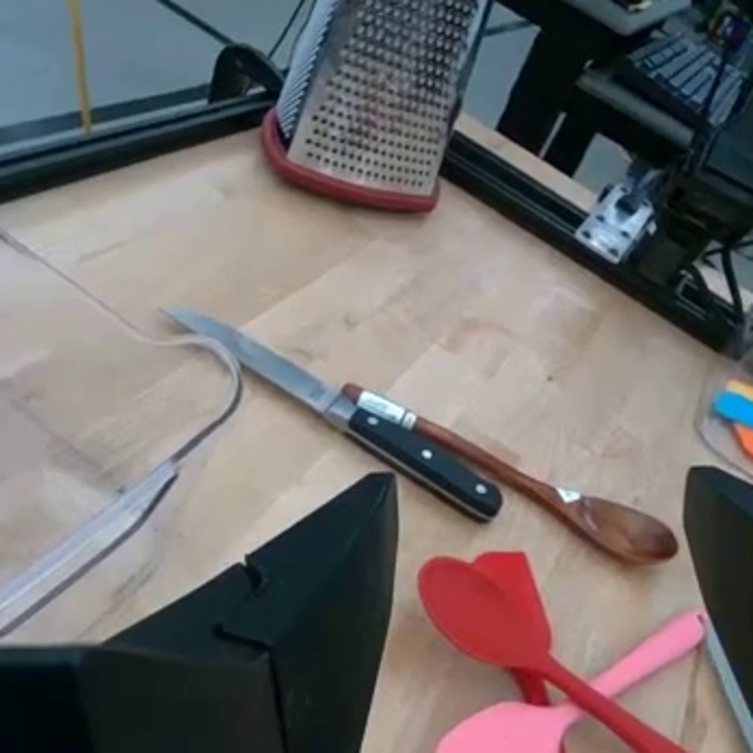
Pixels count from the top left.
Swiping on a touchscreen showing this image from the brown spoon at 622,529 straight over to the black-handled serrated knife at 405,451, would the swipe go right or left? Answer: Left.
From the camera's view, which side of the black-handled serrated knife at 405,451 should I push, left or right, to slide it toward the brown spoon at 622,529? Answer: Left.
